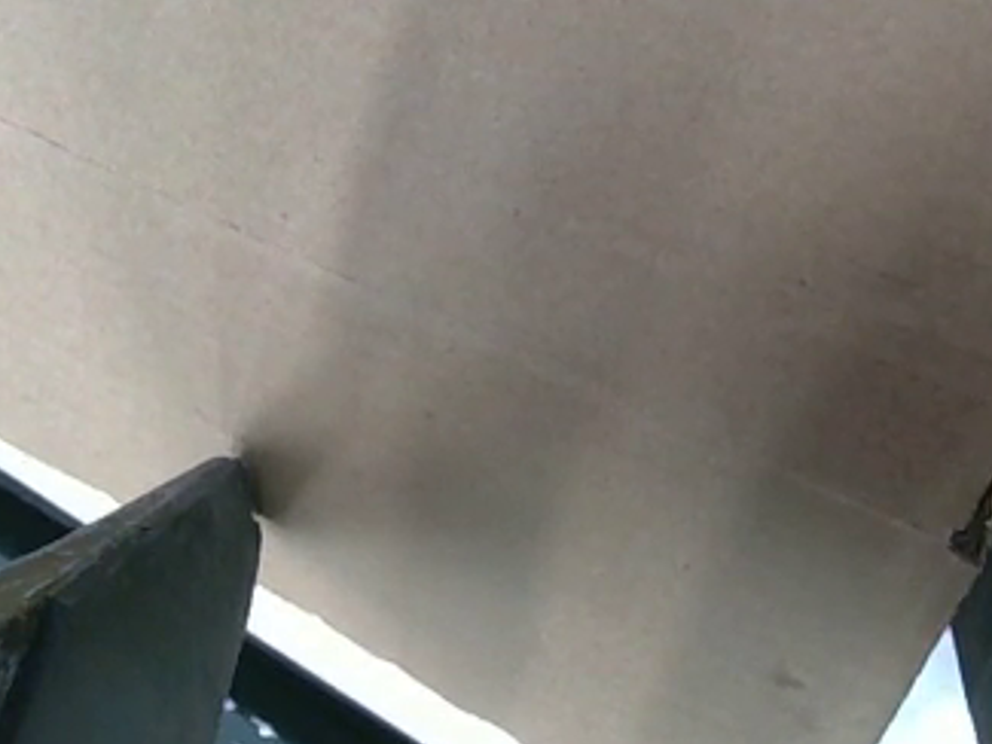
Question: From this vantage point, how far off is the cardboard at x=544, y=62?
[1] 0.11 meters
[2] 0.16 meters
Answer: 1

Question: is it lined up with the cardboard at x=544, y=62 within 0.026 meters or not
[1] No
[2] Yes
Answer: 1

